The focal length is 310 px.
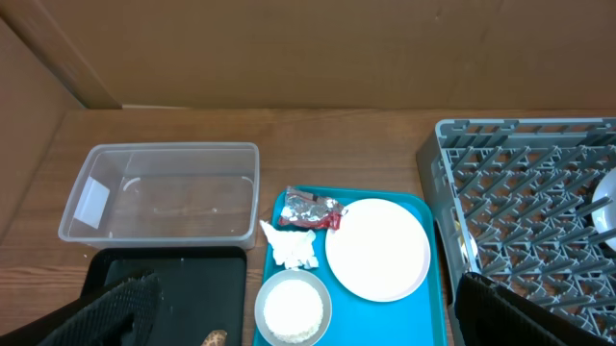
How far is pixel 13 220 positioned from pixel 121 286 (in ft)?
2.486

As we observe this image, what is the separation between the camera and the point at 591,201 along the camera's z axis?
23.54 inches

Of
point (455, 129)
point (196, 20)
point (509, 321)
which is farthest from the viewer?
point (455, 129)

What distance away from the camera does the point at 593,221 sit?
0.571 meters

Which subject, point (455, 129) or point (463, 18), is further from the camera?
point (455, 129)

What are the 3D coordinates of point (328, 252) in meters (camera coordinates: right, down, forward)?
(0.035, 0.139, 0.556)

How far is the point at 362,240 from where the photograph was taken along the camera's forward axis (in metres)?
0.578

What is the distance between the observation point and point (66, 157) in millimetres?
684

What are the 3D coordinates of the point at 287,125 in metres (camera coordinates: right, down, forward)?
(-0.050, -0.112, 0.722)

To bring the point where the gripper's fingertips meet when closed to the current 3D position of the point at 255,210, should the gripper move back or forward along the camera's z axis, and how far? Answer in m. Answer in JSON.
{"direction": "forward", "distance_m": 0.416}

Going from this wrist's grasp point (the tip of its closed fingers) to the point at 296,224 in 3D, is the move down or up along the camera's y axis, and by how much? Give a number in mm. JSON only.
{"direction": "down", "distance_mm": 57}

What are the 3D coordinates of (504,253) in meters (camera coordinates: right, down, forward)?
(0.353, 0.143, 0.559)

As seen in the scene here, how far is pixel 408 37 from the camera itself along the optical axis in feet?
1.886

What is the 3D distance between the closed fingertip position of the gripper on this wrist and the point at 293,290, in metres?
0.463

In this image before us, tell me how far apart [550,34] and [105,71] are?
88.8 cm

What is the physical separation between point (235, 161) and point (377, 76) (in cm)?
34.6

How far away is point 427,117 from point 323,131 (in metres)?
0.248

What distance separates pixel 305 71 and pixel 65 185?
1.822 feet

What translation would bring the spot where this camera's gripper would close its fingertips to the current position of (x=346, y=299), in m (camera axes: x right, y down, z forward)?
(0.064, 0.181, 0.438)

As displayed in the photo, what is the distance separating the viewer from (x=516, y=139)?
0.635 metres

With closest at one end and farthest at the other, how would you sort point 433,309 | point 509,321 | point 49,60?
1. point 509,321
2. point 433,309
3. point 49,60

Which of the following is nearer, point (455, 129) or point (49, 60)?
point (455, 129)

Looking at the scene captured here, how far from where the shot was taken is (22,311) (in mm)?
528

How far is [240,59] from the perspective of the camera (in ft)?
2.066

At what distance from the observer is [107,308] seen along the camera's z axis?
0.233 ft

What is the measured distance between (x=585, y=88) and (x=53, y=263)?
1136 millimetres
